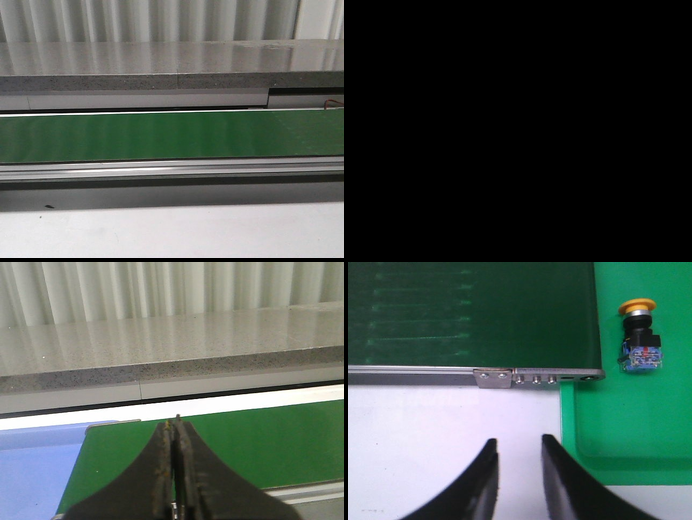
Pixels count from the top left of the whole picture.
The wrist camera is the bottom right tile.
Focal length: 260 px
Which one is less deep in the scene, the green belt at (472, 313) or the bright green tray at (627, 417)?
the green belt
Which one is less deep in the scene, the metal bracket at (536, 377) or the button at (638, 337)?
the metal bracket
Which one is less deep in the scene, the spot at (632, 453) or the spot at (627, 511)?
the spot at (627, 511)
Which one is less deep in the scene, the spot at (513, 336) or the spot at (642, 392)?
the spot at (513, 336)
Which one is less deep in the scene, the spot at (486, 430) or the spot at (595, 376)?
the spot at (595, 376)
what depth is the spot at (407, 494) at
A rough figure will do.
26 centimetres
